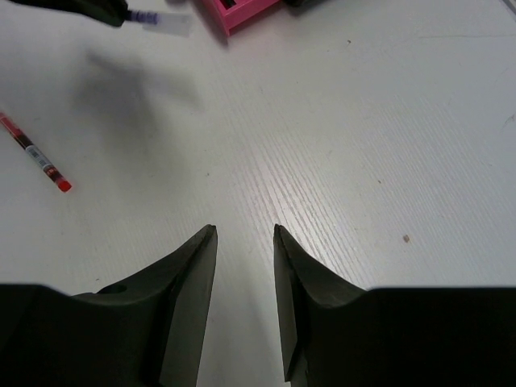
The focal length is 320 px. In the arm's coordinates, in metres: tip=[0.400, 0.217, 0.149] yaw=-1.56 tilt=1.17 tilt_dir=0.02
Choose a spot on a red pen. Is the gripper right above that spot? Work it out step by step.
Red pen: at (36, 155)
Spot straight below the gripper: (254, 259)
Gap right in the picture ~ -0.209 m
Gap up in the picture ~ 0.096 m
Picture right, in the arm's axes = (cos(yaw), sin(yaw)) = (cos(-1.56), sin(-1.56)) = (0.011, -1.000)
Picture up, in the arm's axes = (-sin(yaw), cos(yaw)) = (1.000, 0.011)
Move = gap right * picture right + gap up * picture up = -0.209 * (0.011, -1.000) + 0.096 * (1.000, 0.011) = (0.094, 0.210) m
Target = tip + move = (0.400, 0.217) + (0.094, 0.210) = (0.494, 0.427) m
Length of the move = sqrt(0.094**2 + 0.210**2) = 0.230 m
Lined up (within 0.02 m)? 0.230 >= 0.02, so no
